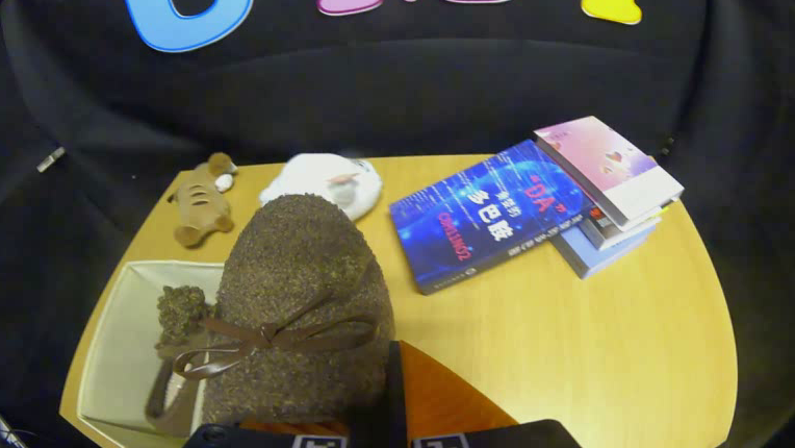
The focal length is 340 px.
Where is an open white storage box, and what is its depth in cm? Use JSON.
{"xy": [118, 344], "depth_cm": 31.5}
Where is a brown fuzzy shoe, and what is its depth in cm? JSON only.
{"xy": [300, 302], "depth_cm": 12.1}
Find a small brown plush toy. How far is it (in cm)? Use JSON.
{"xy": [203, 203], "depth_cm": 62.6}
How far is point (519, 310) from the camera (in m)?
0.42
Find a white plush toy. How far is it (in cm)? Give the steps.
Location: (326, 182)
Endpoints: (276, 175), (380, 194)
Span in the image = sqrt((380 - 276)^2 + (194 - 175)^2) = 106 px
Actual span ≈ 17.3 cm
Depth = focal length * actual span / span in the image = 340 * 17.3 / 106 = 55.5 cm
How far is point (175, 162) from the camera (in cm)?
89.5
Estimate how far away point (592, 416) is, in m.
0.28
